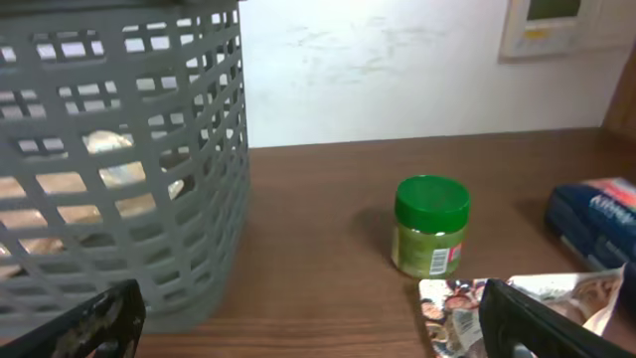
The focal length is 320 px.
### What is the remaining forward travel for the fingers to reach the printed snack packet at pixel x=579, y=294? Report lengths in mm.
102 mm

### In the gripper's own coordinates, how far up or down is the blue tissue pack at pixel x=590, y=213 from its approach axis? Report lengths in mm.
88 mm down

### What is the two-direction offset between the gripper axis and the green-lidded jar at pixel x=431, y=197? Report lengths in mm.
103 mm to the right, 64 mm down

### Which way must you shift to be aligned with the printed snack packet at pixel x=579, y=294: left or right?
right

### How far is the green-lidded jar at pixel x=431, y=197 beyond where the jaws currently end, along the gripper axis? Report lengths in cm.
18.4 cm

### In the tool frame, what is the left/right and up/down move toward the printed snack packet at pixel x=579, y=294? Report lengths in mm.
188 mm to the right, 99 mm down

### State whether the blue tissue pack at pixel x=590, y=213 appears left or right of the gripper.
right

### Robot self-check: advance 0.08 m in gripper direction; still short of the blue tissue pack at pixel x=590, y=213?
yes

